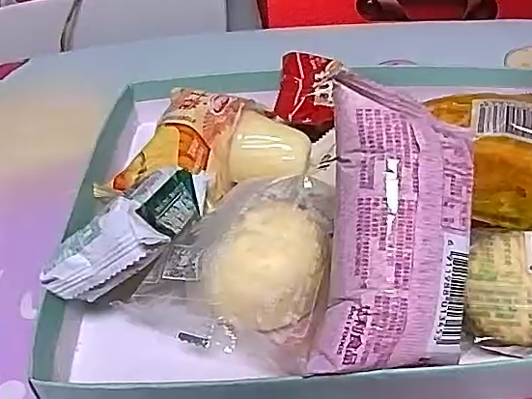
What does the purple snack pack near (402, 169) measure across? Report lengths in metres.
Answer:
about 0.045 metres
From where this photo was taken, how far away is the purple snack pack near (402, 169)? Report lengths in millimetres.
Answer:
about 185 millimetres
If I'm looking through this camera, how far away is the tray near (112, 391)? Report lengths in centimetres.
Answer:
about 20.1 centimetres
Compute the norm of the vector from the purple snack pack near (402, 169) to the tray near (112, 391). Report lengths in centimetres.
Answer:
about 12.4 centimetres
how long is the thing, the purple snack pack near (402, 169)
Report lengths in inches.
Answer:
about 3.6 inches
